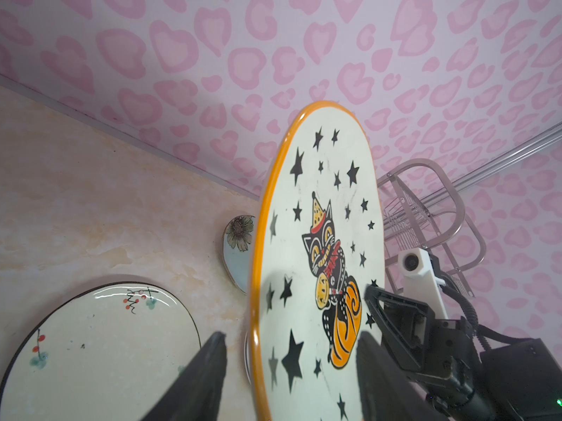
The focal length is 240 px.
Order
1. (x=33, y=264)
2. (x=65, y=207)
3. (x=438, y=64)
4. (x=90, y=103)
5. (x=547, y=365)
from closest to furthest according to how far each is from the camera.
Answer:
(x=547, y=365), (x=33, y=264), (x=65, y=207), (x=90, y=103), (x=438, y=64)

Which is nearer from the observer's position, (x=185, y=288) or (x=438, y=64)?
(x=185, y=288)

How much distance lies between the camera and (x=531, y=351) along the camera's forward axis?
0.740 ft

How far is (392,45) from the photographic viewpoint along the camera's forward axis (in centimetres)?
45.0

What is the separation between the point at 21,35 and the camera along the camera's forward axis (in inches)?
13.97

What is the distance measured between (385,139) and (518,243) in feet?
1.718

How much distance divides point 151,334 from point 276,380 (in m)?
0.320

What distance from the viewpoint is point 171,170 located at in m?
0.515

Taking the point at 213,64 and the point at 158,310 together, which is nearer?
the point at 158,310

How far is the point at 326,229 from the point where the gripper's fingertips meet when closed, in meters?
0.090

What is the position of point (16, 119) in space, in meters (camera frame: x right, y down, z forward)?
(-0.386, -0.125, 0.359)

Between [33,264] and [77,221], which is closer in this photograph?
[33,264]

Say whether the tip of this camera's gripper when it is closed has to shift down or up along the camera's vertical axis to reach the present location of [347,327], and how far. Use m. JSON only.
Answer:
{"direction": "down", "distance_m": 0.041}

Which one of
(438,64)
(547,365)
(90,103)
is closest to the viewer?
(547,365)

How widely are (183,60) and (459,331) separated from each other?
0.526m

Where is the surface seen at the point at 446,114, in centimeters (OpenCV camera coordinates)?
(43.5, -23.4, 60.1)

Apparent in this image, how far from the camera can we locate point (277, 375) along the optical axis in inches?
4.11

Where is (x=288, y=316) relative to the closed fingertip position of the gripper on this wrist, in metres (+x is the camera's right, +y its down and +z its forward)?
(0.001, -0.001, 0.025)

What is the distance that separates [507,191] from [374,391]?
98.6 centimetres

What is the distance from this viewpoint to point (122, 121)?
0.477m

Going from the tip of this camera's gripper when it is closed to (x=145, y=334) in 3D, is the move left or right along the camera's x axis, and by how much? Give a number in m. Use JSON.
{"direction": "left", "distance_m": 0.193}

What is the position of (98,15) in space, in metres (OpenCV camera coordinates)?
(-0.263, -0.265, 0.351)

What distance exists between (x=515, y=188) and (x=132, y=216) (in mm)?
1062

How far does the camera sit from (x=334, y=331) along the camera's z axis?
17.6 centimetres

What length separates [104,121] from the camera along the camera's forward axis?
0.469 m

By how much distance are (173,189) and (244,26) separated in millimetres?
310

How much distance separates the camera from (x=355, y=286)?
0.719 ft
